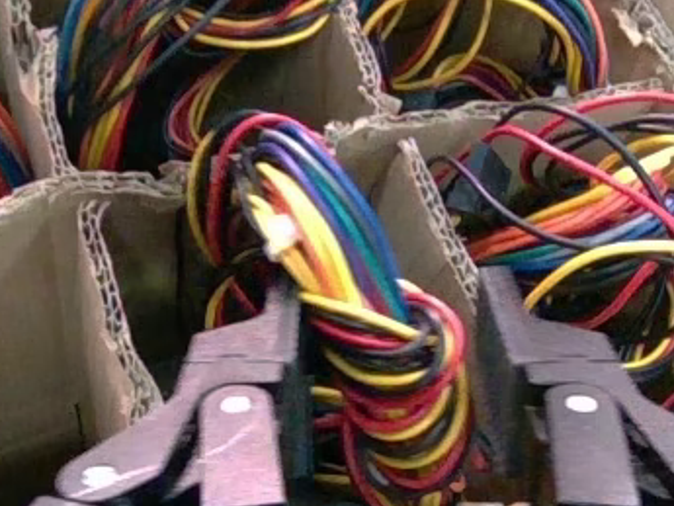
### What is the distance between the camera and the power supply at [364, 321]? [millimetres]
The depth is 132 millimetres.

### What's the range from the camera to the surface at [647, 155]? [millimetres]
Maybe 193 millimetres.

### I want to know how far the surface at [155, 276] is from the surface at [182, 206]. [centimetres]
That's roughly 2.3 centimetres.

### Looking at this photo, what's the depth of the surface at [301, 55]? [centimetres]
It's roughly 23.1 centimetres from the lens.

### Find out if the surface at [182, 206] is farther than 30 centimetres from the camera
No.

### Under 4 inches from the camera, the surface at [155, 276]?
No.

